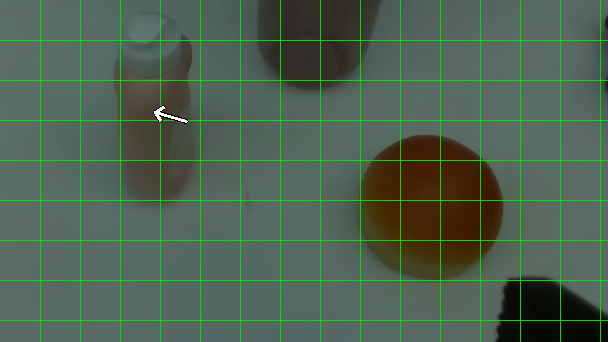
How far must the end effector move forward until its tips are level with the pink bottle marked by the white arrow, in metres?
Estimated 0.221 m.
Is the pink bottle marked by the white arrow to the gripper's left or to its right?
Pretty sure it's left.
